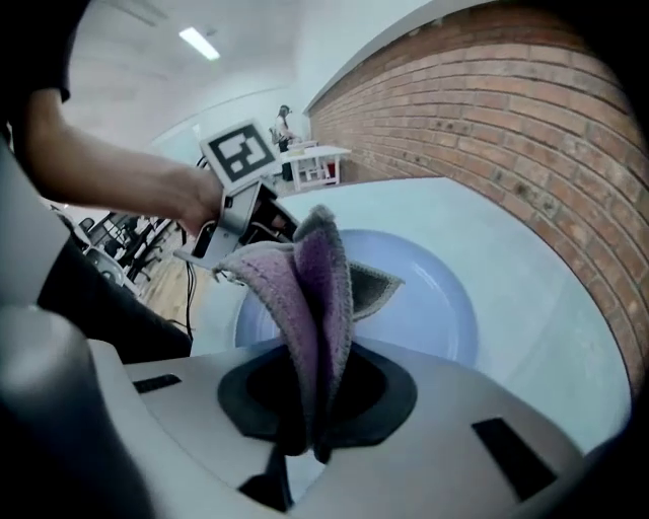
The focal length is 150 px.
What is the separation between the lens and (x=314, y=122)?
2271 millimetres

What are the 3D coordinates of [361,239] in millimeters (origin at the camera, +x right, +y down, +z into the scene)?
(56, -26, 225)

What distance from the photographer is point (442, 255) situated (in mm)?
222

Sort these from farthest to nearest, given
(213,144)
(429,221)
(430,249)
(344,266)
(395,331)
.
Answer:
(429,221), (430,249), (395,331), (213,144), (344,266)

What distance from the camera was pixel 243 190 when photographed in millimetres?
126

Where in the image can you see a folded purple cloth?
[303,295]

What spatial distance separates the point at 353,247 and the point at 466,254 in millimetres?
210

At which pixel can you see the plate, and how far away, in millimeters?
[427, 295], 166 millimeters

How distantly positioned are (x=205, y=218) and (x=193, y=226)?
16mm

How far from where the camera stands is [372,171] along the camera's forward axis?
3.459ft

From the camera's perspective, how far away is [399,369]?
0.191 feet

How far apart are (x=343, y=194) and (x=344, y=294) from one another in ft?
1.319

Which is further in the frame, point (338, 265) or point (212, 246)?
point (212, 246)

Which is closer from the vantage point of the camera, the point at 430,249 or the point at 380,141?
the point at 430,249

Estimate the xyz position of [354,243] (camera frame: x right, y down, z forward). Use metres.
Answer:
(0.045, -0.019, 0.225)

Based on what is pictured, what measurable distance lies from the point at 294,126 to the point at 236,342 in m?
3.761

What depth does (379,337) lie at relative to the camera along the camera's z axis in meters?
0.145

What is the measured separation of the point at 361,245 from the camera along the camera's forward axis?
223 millimetres

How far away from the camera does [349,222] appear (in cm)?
31.6
